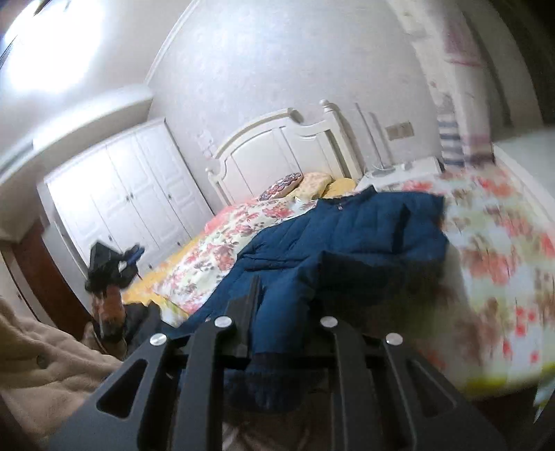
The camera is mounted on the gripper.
Query: What's the z-distance of point [233, 59] from the camera?
Result: About 4.4 ft
Query: Give a pixel on a white wardrobe, and its distance along the optical axis in feet.
Result: [121, 194], 6.4 ft
Query: Do you have the white headboard in sight?
Result: Yes
Query: Find the depth of point [204, 193].
Result: About 8.8 ft
